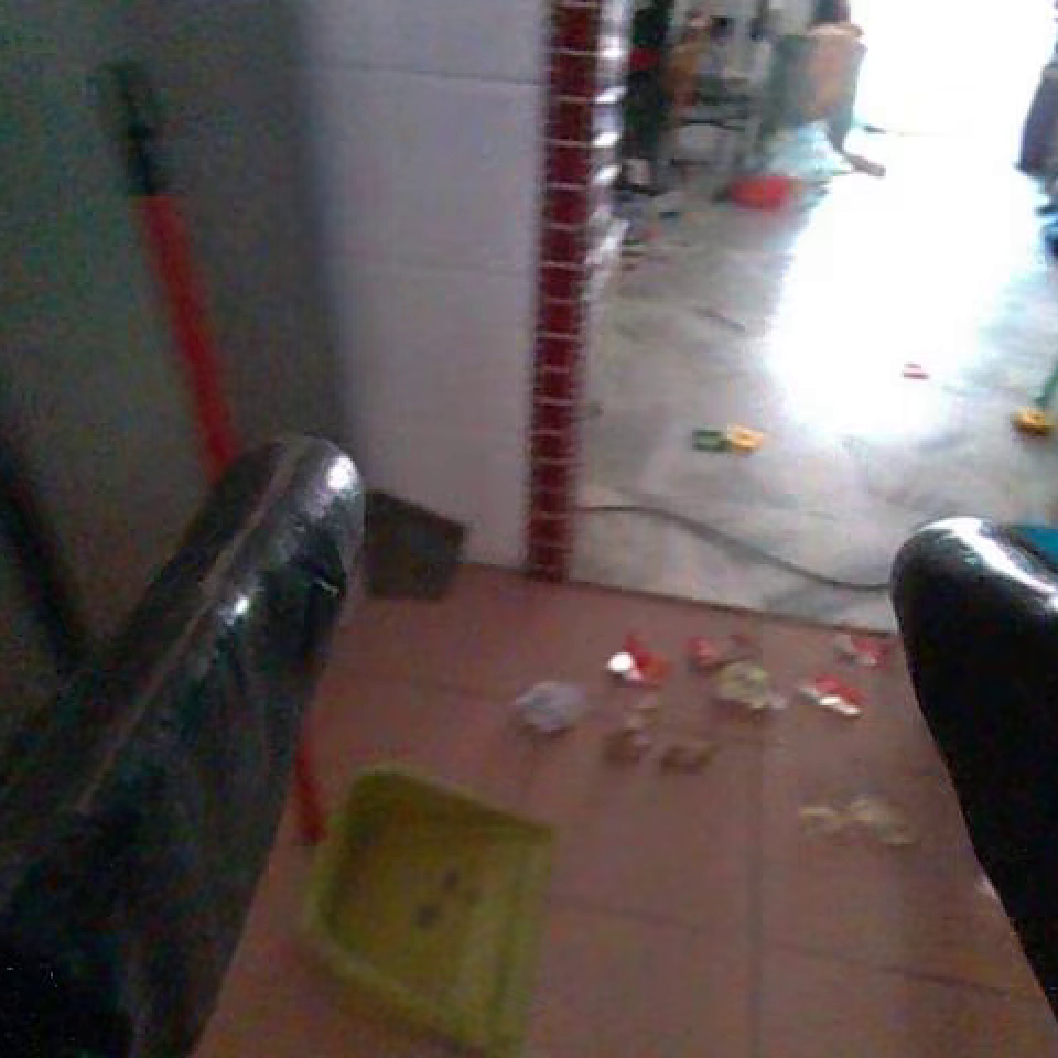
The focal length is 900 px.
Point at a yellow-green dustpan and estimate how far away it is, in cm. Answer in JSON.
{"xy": [430, 907], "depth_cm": 92.7}
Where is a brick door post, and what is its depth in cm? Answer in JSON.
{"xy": [574, 263], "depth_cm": 112.6}
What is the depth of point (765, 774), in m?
1.10
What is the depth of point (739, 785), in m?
1.08
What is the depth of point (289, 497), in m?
0.09
